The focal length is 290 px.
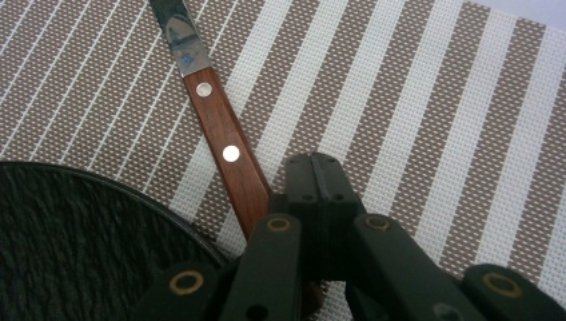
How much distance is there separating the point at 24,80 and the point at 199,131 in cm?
8.3

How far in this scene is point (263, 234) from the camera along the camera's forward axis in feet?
0.211

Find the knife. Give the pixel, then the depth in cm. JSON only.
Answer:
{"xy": [223, 137], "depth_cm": 10.7}

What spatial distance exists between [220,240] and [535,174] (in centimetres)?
12.4

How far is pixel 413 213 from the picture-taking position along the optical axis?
110 millimetres

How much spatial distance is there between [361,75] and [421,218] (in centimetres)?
6.1

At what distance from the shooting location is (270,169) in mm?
115

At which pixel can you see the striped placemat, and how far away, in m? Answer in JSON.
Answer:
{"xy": [414, 100], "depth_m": 0.117}

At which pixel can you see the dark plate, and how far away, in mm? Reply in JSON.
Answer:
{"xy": [72, 234], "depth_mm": 96}

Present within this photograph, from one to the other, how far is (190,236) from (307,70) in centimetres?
7.9

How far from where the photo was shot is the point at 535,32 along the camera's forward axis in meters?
0.121

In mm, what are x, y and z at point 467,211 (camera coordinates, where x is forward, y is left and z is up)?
(109, -70, -20)

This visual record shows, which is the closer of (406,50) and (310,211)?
(310,211)

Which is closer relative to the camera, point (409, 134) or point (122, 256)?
point (122, 256)

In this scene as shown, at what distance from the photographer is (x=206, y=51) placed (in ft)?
0.382

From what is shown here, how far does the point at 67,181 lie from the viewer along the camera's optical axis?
0.093 m

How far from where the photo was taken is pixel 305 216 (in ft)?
0.243

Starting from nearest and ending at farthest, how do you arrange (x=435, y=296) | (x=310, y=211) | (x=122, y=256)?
1. (x=435, y=296)
2. (x=310, y=211)
3. (x=122, y=256)

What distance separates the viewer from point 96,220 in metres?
0.094

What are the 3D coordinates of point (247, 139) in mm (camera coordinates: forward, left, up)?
(109, 13, 8)
